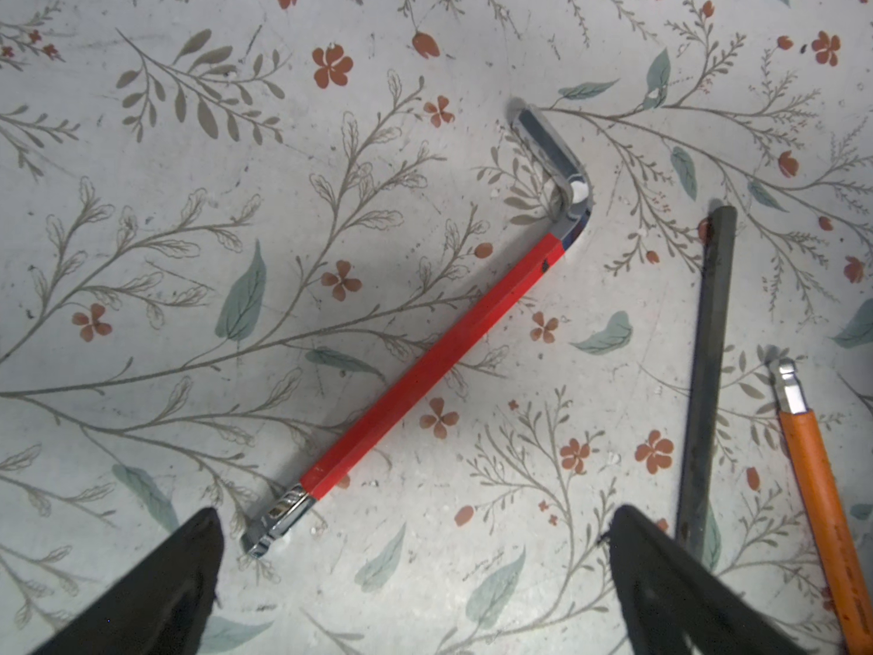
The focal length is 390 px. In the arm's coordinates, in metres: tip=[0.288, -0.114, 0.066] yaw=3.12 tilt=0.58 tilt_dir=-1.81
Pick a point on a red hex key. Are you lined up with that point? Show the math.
Red hex key: pixel (431, 366)
Where the gripper would land: (390, 463)
Error right in the picture ≈ 0.014 m
Error up in the picture ≈ 0.035 m
Picture right, in the arm's axes = (cos(yaw), sin(yaw)) = (cos(3.12), sin(3.12)) = (-1.000, 0.022)
Picture up, in the arm's axes = (-sin(yaw), cos(yaw)) = (-0.022, -1.000)
Move = error right · picture right + error up · picture up = 0.014 · (-1.000, 0.022) + 0.035 · (-0.022, -1.000) = (-0.015, -0.035) m
Goal = tip + move = (0.288, -0.114) + (-0.015, -0.035) = (0.273, -0.149) m
Distance to move = √((-0.015)² + (-0.035)²) = 0.038 m
Lined up (within 0.02 m)? 0.038 ≥ 0.02, so no
